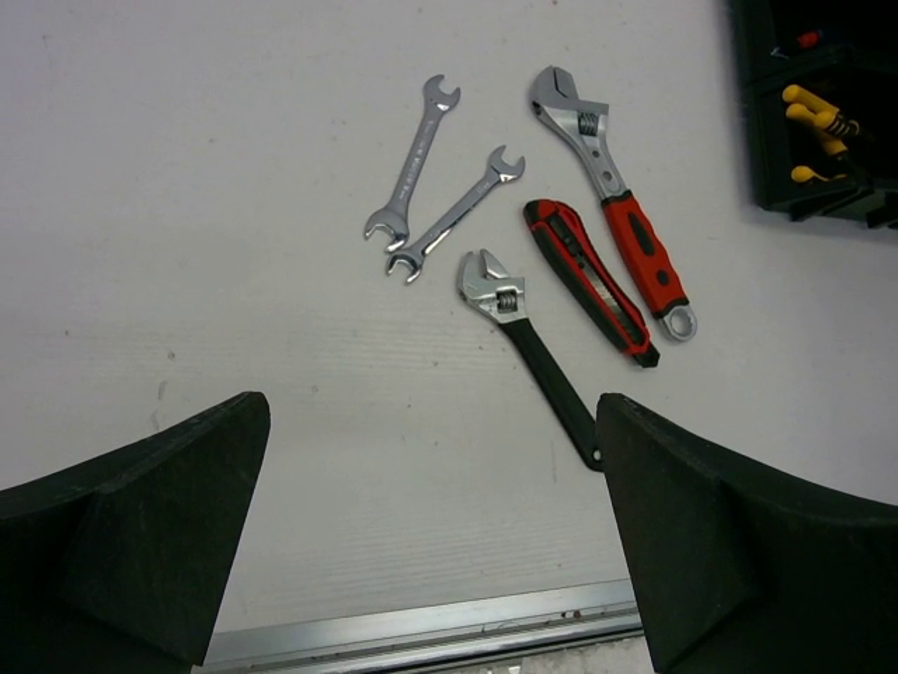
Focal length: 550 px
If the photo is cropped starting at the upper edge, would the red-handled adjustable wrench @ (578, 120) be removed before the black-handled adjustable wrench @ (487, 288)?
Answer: Yes.
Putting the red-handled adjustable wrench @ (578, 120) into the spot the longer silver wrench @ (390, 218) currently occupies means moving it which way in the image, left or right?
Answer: Left.
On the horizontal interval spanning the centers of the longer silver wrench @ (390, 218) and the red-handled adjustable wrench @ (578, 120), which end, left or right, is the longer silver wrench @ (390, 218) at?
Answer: Left.
